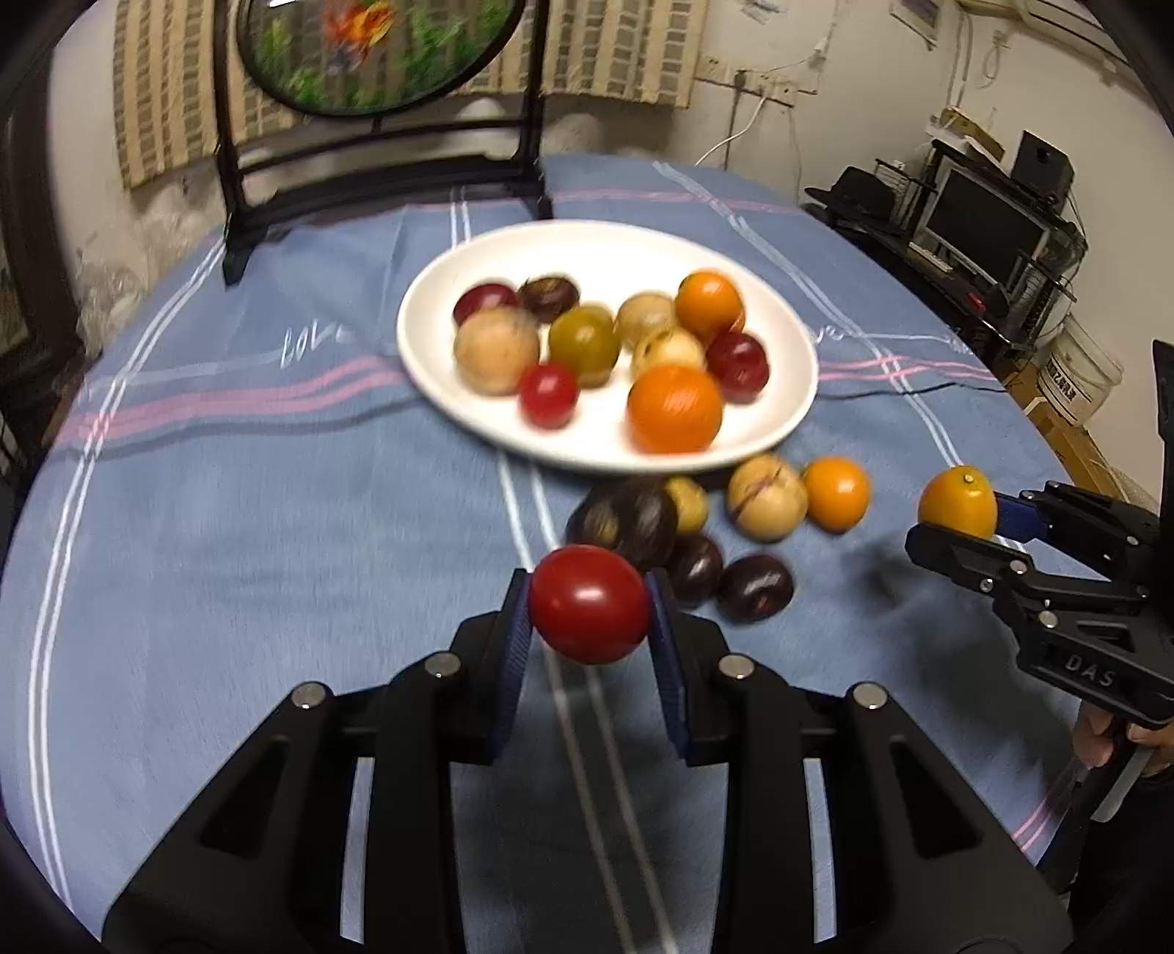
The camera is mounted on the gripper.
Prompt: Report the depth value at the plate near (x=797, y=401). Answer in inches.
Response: 8.9 in.

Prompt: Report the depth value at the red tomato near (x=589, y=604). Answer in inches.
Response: 3.9 in.

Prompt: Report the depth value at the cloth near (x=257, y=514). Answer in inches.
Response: 6.9 in.

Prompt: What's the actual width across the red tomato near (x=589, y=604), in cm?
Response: 3.0 cm.

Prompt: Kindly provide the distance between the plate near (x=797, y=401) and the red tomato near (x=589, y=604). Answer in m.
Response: 0.184 m.

